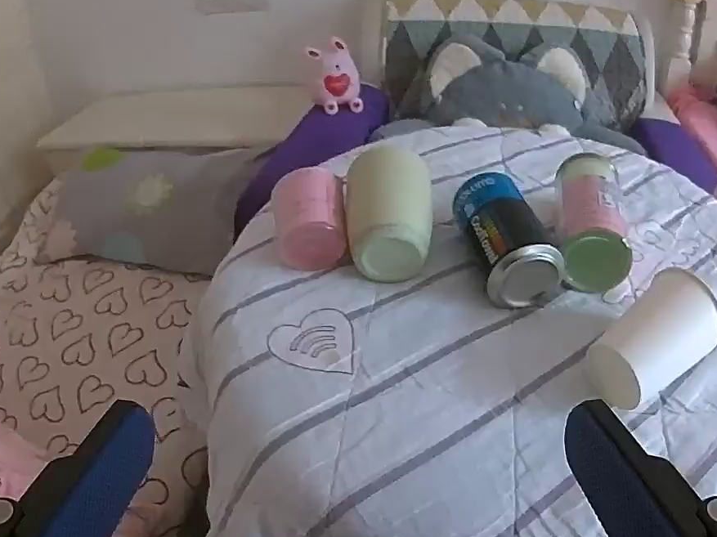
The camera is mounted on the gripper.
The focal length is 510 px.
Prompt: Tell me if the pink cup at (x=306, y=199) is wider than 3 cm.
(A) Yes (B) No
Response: (A) Yes

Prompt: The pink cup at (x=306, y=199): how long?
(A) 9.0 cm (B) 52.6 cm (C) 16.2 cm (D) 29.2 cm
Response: (A) 9.0 cm

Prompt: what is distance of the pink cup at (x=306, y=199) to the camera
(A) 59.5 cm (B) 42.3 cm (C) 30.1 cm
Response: (B) 42.3 cm

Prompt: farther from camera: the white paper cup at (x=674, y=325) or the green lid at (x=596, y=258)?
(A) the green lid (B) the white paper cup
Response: (A) the green lid

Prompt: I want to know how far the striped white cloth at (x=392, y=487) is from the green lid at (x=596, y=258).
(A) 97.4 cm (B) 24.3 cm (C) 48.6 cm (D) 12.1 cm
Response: (B) 24.3 cm

